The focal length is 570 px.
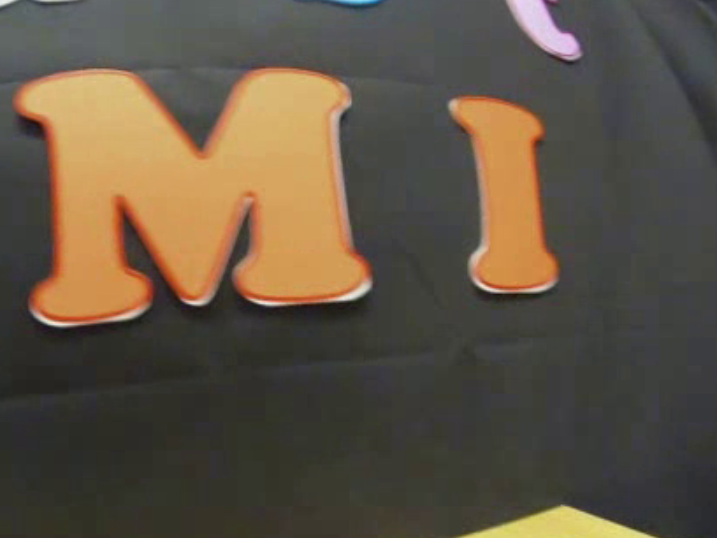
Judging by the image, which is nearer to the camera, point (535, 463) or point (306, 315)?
point (306, 315)

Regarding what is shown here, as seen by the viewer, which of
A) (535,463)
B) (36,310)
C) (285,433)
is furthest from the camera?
(535,463)

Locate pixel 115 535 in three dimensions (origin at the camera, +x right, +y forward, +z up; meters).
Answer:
(-0.270, 0.528, -0.343)

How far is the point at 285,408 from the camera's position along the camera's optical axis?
0.63 m

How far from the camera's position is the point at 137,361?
1.850 feet

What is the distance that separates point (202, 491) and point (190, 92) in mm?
533

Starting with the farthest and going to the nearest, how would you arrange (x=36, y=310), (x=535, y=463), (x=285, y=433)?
1. (x=535, y=463)
2. (x=285, y=433)
3. (x=36, y=310)

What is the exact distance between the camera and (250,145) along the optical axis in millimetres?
633

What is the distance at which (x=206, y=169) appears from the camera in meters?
0.61

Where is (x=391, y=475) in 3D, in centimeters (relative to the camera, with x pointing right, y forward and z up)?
(5.2, 68.3, -29.5)

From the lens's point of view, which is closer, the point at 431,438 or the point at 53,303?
the point at 53,303

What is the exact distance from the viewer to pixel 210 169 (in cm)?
60.8

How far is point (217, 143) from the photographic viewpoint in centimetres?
61.6

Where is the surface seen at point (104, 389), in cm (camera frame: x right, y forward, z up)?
(-27.1, 54.3, -14.2)

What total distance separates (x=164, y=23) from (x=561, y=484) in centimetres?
92.9

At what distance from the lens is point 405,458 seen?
0.70 meters

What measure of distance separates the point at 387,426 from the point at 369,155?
1.256 ft

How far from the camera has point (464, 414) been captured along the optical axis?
74.2 cm

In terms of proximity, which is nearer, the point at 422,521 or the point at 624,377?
the point at 422,521

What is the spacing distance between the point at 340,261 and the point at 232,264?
12.8cm

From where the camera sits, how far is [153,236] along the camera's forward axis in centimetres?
57.4

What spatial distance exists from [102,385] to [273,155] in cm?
35.5

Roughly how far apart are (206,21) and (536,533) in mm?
913
